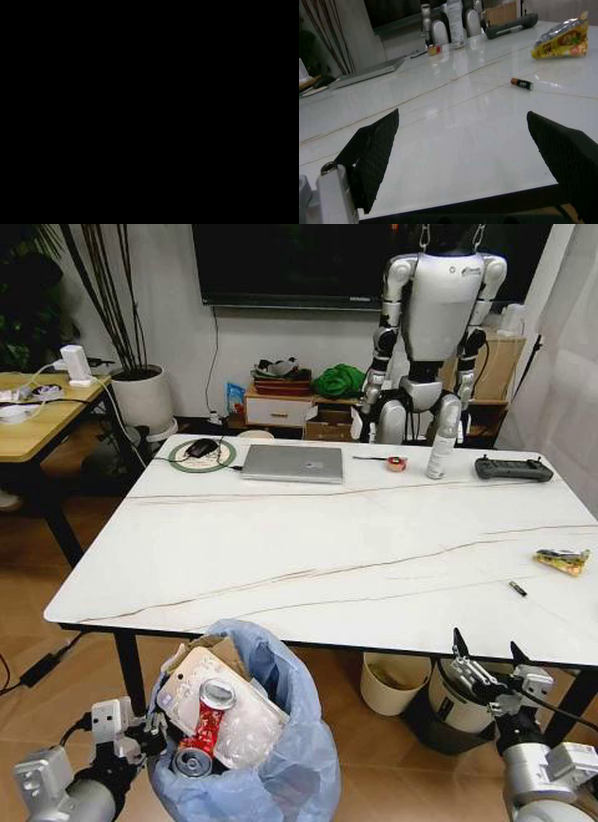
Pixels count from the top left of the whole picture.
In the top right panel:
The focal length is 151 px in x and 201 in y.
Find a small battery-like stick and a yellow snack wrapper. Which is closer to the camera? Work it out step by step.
Small battery-like stick: pixel (521, 84), depth ≈ 27.4 cm
Yellow snack wrapper: pixel (561, 42), depth ≈ 33.5 cm
Depths: 27.4 < 33.5
Answer: small battery-like stick
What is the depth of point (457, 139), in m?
0.219
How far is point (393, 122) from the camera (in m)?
0.110
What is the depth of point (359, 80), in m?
0.662
